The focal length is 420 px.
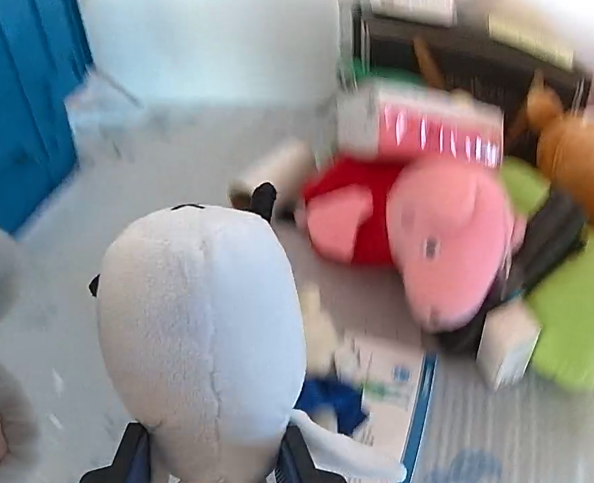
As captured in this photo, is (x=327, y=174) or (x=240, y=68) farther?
(x=240, y=68)

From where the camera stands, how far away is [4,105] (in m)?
0.31

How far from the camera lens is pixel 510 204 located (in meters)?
0.25

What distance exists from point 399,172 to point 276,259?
209 millimetres

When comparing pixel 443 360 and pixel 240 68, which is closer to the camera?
pixel 443 360

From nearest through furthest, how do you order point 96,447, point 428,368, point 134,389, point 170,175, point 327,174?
point 134,389 < point 96,447 < point 428,368 < point 327,174 < point 170,175

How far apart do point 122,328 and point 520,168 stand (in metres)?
0.32

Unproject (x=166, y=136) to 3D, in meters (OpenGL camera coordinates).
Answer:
(-0.174, 0.152, -0.551)

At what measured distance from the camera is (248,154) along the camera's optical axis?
19.90 inches

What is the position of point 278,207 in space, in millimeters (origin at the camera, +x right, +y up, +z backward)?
(-17, 32, -403)

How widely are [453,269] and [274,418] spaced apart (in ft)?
0.59

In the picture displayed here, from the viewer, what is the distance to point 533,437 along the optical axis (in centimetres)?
24.1

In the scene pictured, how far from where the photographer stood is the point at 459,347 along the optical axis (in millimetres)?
272

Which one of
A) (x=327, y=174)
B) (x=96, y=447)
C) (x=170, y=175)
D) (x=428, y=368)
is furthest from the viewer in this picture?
(x=170, y=175)

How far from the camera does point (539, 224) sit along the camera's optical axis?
0.802ft

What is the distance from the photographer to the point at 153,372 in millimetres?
92

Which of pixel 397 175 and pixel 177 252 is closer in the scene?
pixel 177 252

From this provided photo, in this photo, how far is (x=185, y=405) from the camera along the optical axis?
3.62 inches

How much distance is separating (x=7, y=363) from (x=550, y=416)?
0.44 m

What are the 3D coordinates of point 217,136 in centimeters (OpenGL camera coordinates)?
(-10.0, 14.3, -54.4)

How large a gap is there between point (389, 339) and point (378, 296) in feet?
0.14

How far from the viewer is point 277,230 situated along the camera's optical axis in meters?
0.39

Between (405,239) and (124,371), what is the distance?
0.21 m
